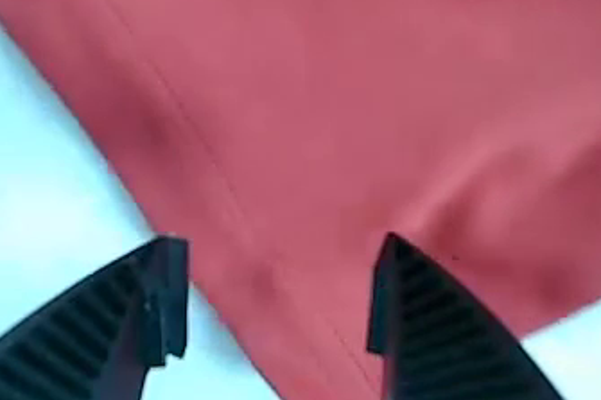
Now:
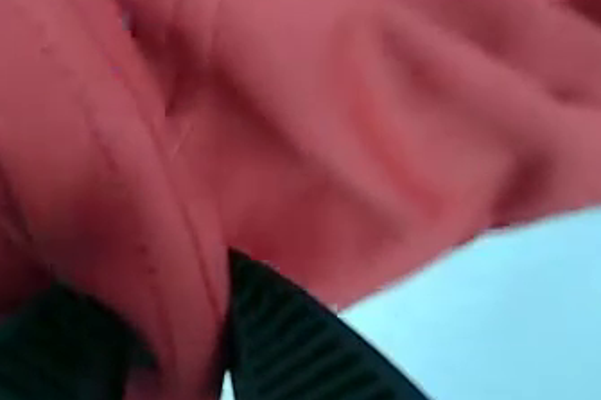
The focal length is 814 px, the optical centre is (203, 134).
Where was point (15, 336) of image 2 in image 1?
on the gripper
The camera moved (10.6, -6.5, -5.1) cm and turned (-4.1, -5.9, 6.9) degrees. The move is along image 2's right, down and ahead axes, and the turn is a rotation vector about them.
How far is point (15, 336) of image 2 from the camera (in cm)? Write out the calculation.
Same point in image 1: it moves with the camera, so can't triangulate
Depth by eye ≈ 10.5 cm
